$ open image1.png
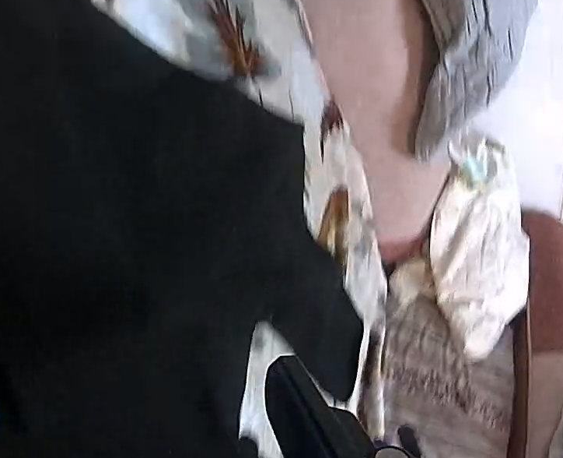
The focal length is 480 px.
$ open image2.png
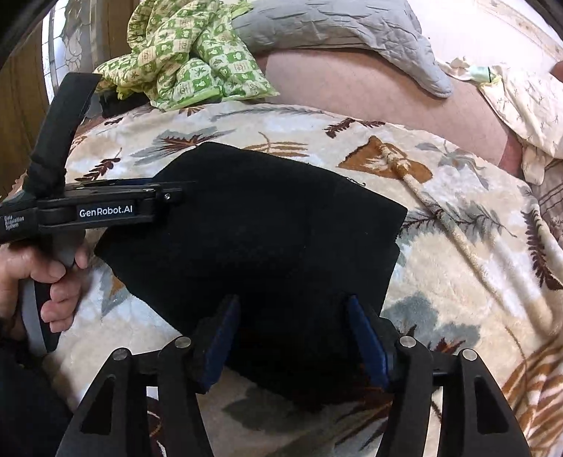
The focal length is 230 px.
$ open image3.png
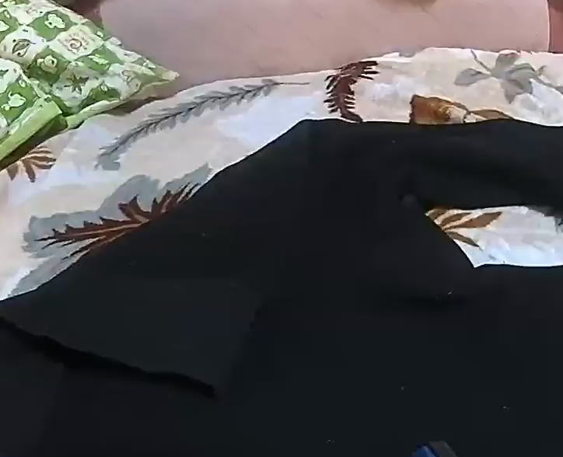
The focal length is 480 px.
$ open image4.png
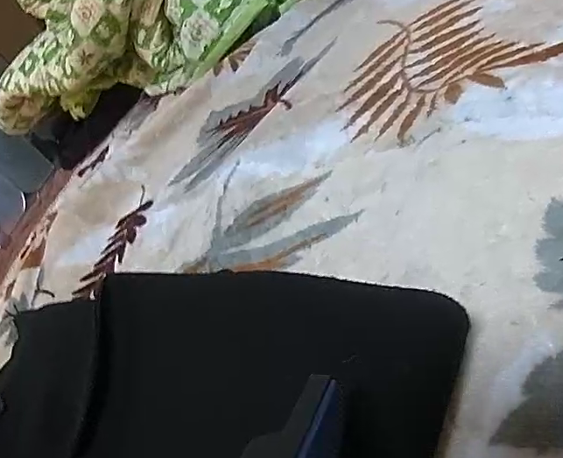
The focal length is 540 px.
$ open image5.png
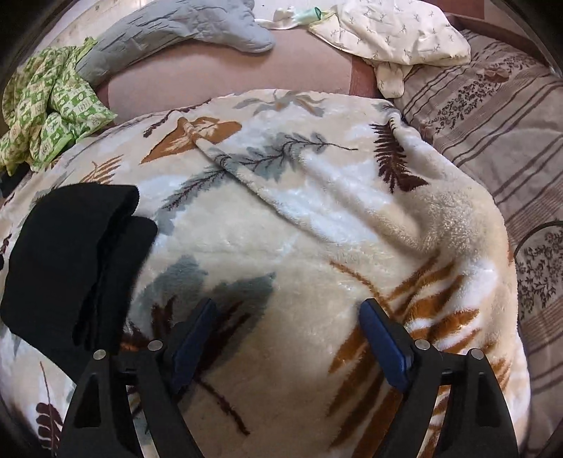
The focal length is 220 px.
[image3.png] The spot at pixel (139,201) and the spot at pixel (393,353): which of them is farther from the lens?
spot at pixel (139,201)
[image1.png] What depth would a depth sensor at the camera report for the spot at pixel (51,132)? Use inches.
4.9
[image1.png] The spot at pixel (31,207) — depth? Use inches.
4.5
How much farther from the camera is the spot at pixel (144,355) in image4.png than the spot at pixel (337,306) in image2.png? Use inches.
4.2
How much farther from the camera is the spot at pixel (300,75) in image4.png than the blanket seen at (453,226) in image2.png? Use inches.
9.7
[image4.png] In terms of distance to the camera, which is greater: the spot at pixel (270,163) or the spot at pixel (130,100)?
spot at pixel (130,100)
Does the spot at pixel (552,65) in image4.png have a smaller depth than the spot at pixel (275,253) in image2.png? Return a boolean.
false
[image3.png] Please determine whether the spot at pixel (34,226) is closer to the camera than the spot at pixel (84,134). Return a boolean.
true
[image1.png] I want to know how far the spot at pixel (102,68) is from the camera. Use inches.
6.0
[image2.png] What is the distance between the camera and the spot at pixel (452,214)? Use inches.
8.2
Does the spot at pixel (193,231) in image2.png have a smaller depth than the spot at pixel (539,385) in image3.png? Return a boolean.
true
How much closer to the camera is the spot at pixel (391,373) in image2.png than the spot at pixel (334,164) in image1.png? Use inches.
20.2
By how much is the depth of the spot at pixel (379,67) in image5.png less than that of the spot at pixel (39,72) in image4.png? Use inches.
15.4
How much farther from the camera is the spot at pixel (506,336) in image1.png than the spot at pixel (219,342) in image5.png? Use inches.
33.6
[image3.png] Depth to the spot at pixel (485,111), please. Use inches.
17.6
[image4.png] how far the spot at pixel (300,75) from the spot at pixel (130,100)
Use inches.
19.0
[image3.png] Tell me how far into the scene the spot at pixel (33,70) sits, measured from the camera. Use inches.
17.8
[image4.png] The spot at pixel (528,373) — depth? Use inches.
5.5
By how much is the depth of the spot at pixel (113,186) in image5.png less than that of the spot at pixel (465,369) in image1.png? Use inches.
29.4
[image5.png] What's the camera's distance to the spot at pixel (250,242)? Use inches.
5.7
